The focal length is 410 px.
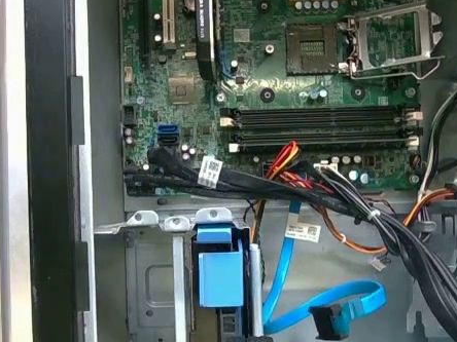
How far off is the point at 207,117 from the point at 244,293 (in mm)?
179

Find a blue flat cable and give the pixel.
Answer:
(321, 309)

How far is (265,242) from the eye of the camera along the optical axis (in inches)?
13.82

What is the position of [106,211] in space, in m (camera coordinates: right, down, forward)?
(-0.086, 0.029, 0.286)

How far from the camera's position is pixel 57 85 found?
18.5 centimetres

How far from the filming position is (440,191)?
31.3cm

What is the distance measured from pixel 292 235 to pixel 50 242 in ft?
0.57

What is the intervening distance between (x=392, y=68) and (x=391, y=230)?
0.465ft

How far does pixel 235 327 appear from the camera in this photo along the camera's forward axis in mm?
198

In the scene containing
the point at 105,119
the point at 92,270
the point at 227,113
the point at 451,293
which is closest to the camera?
the point at 92,270

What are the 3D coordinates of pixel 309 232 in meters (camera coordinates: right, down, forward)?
(0.059, 0.045, 0.297)

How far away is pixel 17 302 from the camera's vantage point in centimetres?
35.1

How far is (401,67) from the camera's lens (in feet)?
1.11

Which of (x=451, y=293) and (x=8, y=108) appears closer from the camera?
(x=451, y=293)

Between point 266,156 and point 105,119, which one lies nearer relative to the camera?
point 105,119

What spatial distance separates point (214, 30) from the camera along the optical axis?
279mm

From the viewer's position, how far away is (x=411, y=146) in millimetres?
341

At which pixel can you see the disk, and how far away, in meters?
(221, 276), 0.195 meters

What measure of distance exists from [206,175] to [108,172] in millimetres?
78

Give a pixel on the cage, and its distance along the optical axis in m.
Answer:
(152,288), 0.348 m
